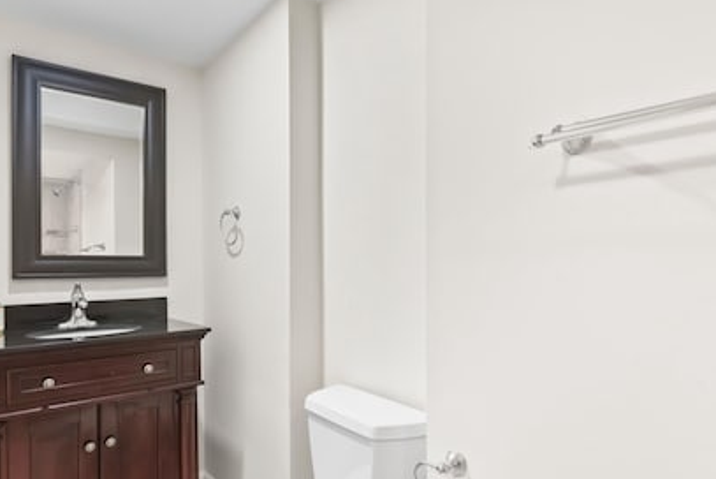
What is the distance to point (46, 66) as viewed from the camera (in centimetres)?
212

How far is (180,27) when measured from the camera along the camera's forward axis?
2171mm

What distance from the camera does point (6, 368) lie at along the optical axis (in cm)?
153

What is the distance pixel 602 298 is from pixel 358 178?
42.3 inches

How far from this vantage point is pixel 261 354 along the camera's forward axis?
203 cm

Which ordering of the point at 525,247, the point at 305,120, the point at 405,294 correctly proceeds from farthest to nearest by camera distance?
the point at 305,120
the point at 405,294
the point at 525,247

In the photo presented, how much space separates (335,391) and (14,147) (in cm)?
171

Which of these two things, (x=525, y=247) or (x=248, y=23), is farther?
(x=248, y=23)

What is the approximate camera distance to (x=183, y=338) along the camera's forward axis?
6.38 ft

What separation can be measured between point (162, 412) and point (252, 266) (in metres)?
0.70

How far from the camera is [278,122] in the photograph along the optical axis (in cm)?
195

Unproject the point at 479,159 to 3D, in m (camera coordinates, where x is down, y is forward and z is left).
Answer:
(-0.17, 1.03, -0.25)

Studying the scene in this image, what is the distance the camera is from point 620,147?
0.82 m

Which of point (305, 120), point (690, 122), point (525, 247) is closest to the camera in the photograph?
point (690, 122)

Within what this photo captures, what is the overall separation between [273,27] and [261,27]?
4.6 inches

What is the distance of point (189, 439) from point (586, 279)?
5.67 ft

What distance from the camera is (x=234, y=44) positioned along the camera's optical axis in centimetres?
229

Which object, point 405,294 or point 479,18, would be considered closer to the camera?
point 479,18

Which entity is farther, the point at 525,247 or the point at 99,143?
the point at 99,143

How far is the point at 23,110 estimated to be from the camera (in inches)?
80.9

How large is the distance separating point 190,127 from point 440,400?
2.07 meters

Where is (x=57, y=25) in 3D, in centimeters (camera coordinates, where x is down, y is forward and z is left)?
(-94, 213, 133)

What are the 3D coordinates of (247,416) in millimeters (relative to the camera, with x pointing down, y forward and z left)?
(808, 2123, 506)
